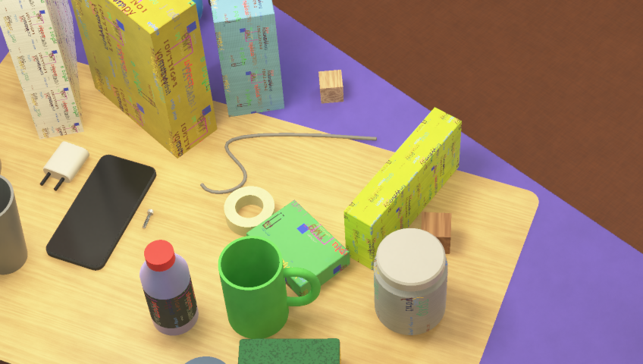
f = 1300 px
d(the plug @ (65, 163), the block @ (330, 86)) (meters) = 0.32
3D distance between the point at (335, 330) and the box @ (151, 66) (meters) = 0.35
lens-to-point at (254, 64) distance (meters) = 1.50
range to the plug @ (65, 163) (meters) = 1.51
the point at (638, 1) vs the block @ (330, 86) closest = block @ (330, 86)
